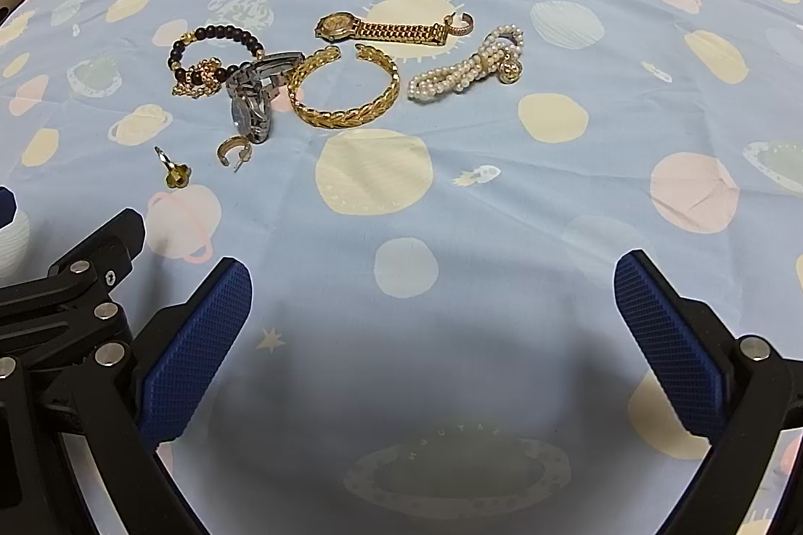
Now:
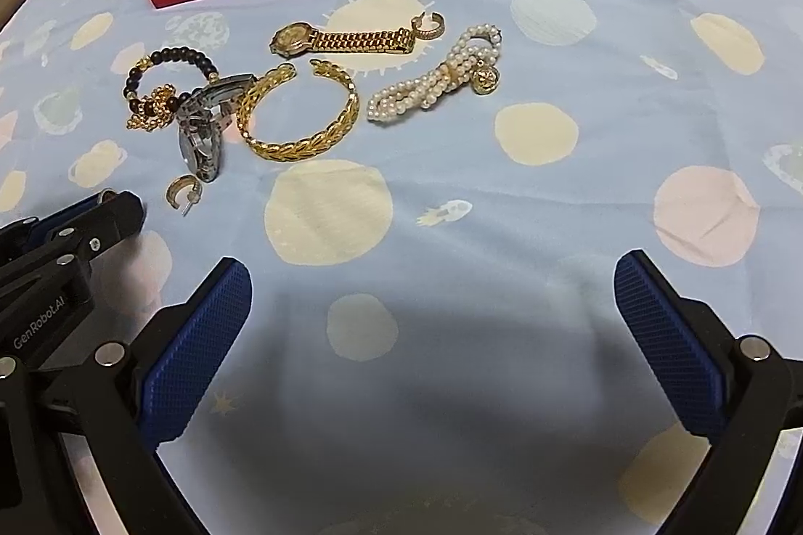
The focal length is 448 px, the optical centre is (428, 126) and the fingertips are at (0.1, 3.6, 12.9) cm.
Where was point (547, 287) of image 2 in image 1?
[563, 240]
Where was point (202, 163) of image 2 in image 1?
[257, 124]
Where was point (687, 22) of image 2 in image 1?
[682, 37]
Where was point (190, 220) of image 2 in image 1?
[240, 176]
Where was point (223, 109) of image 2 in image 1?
[273, 82]
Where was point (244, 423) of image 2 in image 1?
[290, 359]
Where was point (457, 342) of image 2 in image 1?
[488, 282]
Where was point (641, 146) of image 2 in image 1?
[640, 133]
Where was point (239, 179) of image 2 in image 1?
[289, 142]
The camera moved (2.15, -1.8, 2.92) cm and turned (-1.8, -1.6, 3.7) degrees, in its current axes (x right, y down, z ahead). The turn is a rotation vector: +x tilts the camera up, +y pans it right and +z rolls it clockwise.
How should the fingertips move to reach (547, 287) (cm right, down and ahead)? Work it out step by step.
Match in image 1: (563, 240)
Lens distortion: too large to triangulate
Estimated depth ~ 14.1 cm
Right of the camera ~ 4.0 cm
Down from the camera ~ 5.5 cm
From the fingertips = (right, down, depth) - fingertips = (4.0, 5.5, 14.1) - (0.1, 3.6, 12.9) = (3.9, 1.9, 1.2) cm
Is that point where the fingertips would close? no
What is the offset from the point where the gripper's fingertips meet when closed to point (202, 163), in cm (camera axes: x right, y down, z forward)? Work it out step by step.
Match in image 1: (257, 124)
Lens distortion: too large to triangulate
Estimated depth ~ 18.1 cm
Right of the camera ~ -10.1 cm
Down from the camera ~ 1.7 cm
From the fingertips = (right, down, depth) - fingertips = (-10.1, 1.7, 18.1) - (0.1, 3.6, 12.9) = (-10.2, -1.9, 5.2) cm
Is that point where the fingertips would close? no
